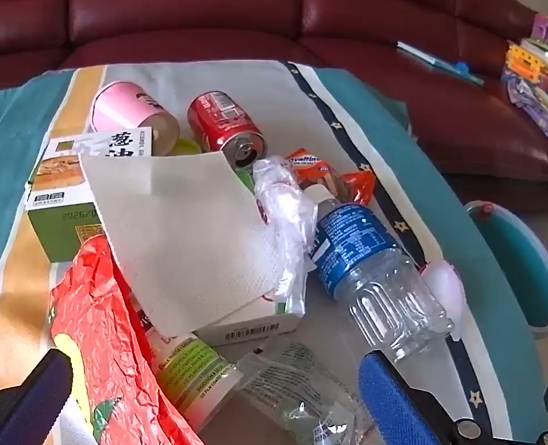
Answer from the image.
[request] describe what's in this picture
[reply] A pile of empty packaging and litter, including wrappers, boxes, a can, a cup and a bottle, sits on a striped cloth in front of a dark red leather sofa.
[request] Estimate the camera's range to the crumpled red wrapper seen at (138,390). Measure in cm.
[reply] 14.0 centimetres.
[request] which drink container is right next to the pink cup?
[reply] The red soda can is next to it.
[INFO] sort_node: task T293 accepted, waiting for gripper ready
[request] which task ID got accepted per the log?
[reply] The accepted task is T293.
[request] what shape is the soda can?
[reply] It's a cylinder.
